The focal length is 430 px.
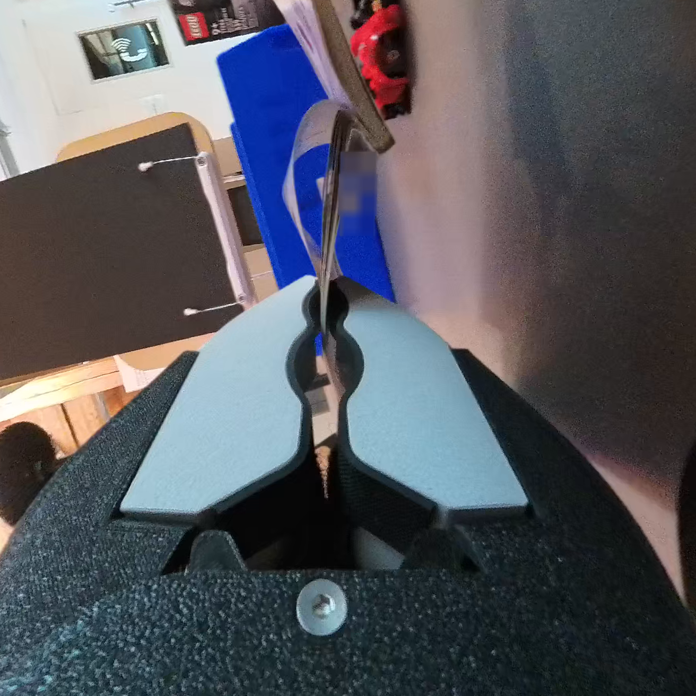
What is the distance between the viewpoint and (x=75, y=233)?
0.586m

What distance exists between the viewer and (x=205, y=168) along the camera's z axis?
0.534m

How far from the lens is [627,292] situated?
5.79 inches

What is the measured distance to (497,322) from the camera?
0.783 feet

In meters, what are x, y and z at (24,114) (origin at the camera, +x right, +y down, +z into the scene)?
(-3.174, -2.296, 3.824)

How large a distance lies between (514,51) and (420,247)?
168 mm

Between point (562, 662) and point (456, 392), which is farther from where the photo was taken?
point (456, 392)

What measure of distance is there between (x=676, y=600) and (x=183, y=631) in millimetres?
60

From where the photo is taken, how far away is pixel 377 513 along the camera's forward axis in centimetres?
7.4

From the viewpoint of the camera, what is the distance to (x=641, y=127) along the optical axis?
12.1cm

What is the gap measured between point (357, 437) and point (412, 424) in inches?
0.42

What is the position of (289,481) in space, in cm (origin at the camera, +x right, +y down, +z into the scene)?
(-1.0, 2.1, 7.2)

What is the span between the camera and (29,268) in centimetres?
60.8

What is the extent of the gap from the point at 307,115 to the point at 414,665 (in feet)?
0.427

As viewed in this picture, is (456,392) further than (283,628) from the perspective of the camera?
Yes

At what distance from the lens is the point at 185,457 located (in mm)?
73

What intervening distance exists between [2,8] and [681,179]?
5756 mm

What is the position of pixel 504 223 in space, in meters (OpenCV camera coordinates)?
(0.073, -0.059, 0.200)

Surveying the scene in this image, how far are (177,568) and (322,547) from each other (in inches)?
3.72

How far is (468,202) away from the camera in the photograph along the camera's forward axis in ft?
0.742
